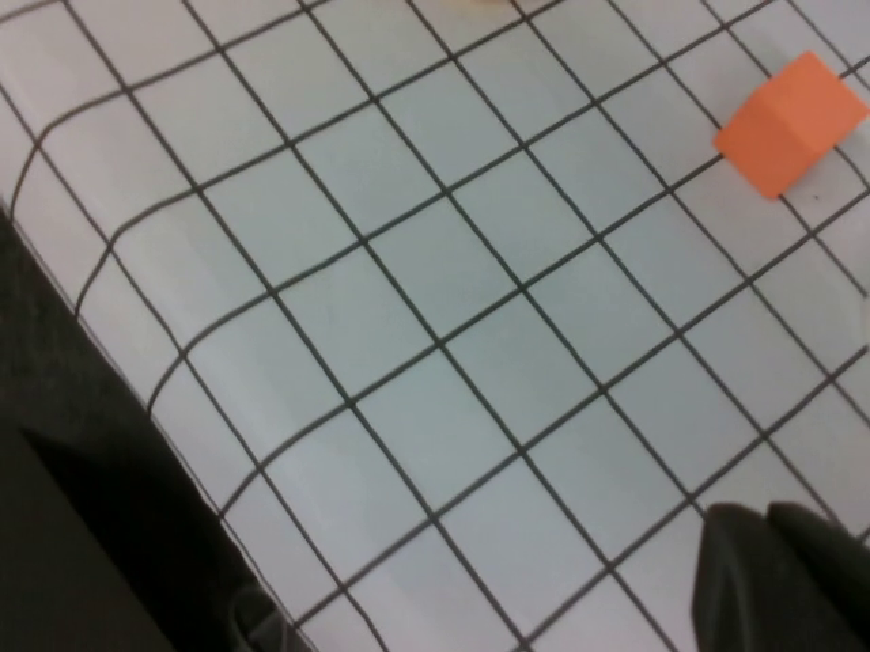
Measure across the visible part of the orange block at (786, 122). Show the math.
True size ≈ 3.5 cm
Edges: (758, 90), (819, 158)
Size in pixels = √((819 − 758)² + (158 − 90)²) = 91 px
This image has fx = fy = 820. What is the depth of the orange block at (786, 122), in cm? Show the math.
Distance from the camera = focal length × true size ÷ size in pixels = 820 × 3.5 ÷ 91 = 31.5 cm
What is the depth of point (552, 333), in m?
0.313
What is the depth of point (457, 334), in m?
0.305
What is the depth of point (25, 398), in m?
0.896
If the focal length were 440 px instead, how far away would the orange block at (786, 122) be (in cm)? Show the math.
Distance from the camera = focal length × true size ÷ size in pixels = 440 × 3.5 ÷ 91 = 16.9 cm
